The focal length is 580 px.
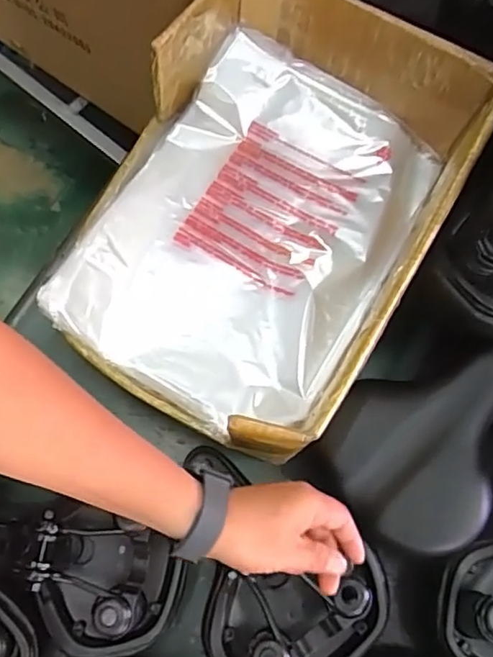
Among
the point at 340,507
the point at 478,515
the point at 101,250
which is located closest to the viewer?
the point at 340,507

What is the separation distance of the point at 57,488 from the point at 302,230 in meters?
0.39

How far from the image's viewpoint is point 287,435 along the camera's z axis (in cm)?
44.8

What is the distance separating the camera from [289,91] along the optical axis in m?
0.67

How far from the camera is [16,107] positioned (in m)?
1.48

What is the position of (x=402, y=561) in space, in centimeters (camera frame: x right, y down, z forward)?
(16.4, 24.5, 60.3)

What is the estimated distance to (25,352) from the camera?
0.39m

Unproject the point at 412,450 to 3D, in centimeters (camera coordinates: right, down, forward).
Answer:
(16.4, 12.1, 57.2)

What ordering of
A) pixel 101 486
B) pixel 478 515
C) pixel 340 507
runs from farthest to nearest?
pixel 478 515 → pixel 340 507 → pixel 101 486

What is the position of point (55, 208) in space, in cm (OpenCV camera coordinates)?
(-48.7, -30.6, 147.6)

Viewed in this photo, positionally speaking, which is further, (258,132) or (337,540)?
(258,132)

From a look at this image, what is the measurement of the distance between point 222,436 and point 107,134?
74.8cm

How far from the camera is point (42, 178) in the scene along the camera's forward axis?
4.896ft

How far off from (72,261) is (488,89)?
1.469 ft

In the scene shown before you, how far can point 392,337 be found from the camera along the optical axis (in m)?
0.65

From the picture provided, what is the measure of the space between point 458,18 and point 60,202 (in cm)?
112.6

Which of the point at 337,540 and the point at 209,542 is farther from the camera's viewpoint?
the point at 337,540

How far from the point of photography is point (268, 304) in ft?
2.07

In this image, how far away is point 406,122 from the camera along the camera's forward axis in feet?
2.19

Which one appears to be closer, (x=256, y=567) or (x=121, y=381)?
(x=256, y=567)

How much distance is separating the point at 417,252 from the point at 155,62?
1.022ft

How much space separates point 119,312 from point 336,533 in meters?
0.31

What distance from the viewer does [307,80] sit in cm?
67.1
